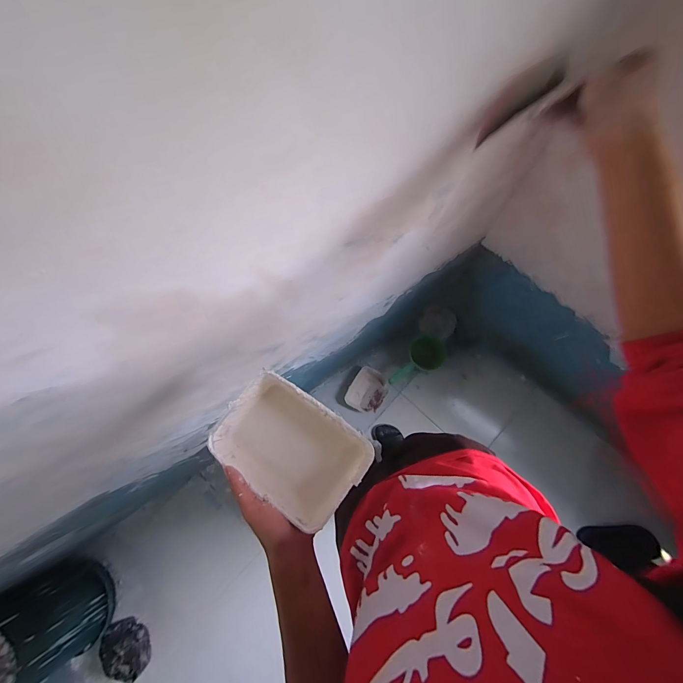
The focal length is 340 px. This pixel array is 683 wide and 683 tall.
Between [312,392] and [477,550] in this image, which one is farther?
[312,392]

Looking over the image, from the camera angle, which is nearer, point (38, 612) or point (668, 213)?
point (668, 213)

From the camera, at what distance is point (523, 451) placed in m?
1.35

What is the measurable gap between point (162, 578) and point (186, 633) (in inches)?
9.35

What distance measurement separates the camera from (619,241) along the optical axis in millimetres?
333

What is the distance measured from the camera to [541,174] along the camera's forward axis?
0.62 m

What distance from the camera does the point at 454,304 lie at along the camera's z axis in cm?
133.3

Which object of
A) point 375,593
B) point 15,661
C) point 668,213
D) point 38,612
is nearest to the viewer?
point 668,213

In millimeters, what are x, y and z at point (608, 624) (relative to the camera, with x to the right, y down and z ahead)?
(154, 163, 194)

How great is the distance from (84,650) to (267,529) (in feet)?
4.72

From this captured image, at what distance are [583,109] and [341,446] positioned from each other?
459 millimetres

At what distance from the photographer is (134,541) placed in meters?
1.32

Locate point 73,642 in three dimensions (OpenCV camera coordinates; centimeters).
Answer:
(-88.1, 99.1, 110.3)

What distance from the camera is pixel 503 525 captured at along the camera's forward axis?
1.011ft

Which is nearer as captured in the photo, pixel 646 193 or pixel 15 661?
pixel 646 193

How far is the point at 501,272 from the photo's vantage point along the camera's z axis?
3.092ft

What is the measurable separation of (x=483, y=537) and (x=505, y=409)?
119.2 cm

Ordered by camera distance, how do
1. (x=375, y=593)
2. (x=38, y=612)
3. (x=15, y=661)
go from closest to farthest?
(x=375, y=593) → (x=15, y=661) → (x=38, y=612)

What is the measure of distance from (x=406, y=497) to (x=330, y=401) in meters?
0.97

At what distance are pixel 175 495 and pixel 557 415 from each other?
1.57m

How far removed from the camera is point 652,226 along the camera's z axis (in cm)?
30.7

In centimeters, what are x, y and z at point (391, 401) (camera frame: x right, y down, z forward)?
(20.2, 24.2, 136.1)

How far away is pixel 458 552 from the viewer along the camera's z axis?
0.33 m
